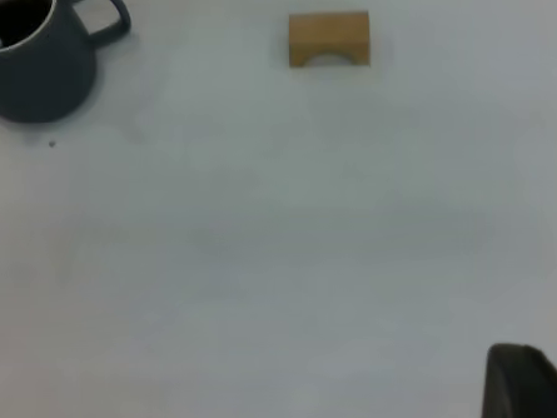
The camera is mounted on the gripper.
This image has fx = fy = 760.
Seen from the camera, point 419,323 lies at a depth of 48.2 centimeters.
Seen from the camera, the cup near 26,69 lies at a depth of 51.8 centimeters.
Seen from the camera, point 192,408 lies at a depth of 46.7 centimeters.
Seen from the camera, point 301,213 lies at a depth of 52.2 centimeters.
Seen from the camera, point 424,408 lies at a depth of 45.9 centimeters.
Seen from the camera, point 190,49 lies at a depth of 58.9 centimeters.
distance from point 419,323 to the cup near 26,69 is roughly 31.1 centimeters
